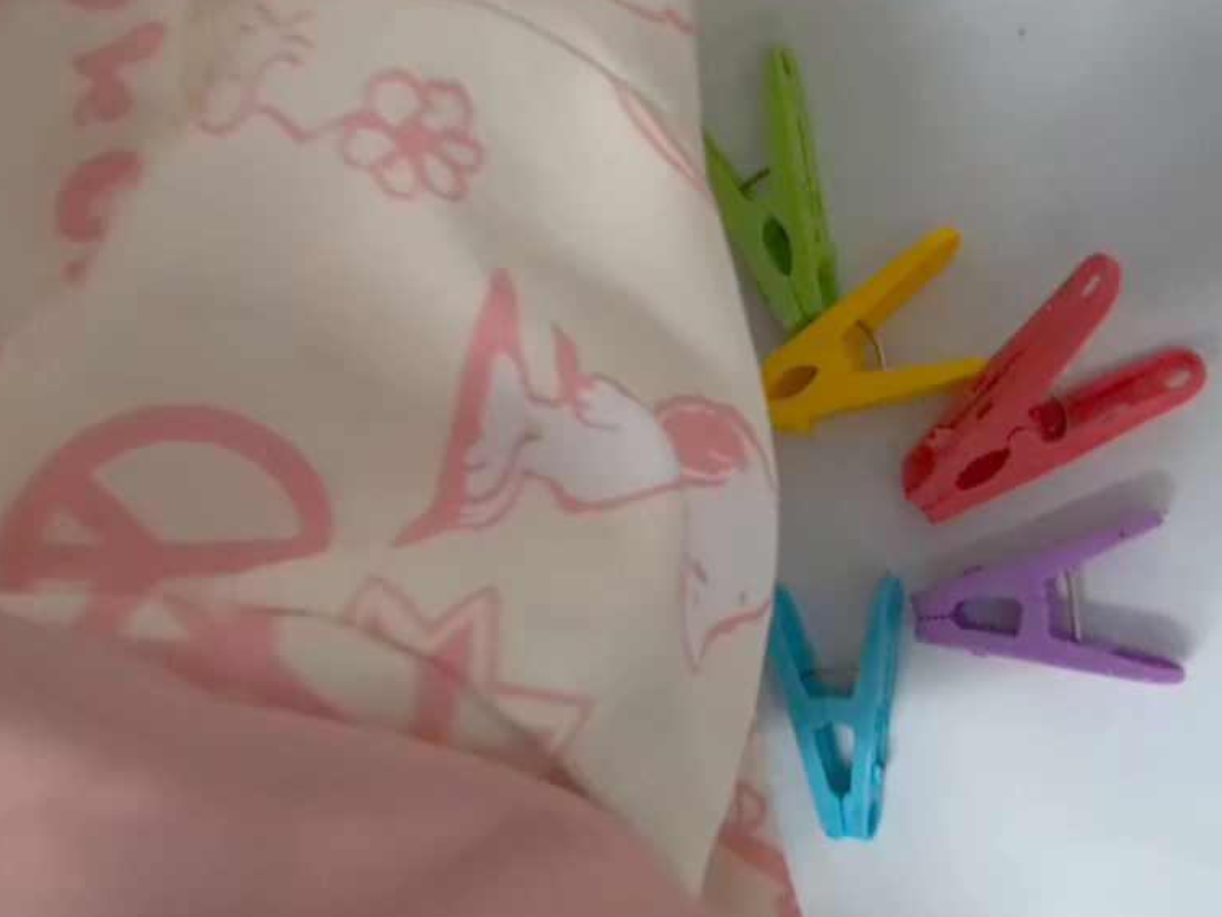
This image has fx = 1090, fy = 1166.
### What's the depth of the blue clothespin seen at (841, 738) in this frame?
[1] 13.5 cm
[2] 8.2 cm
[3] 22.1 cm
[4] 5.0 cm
3

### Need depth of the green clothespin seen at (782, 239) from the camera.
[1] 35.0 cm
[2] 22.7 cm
2

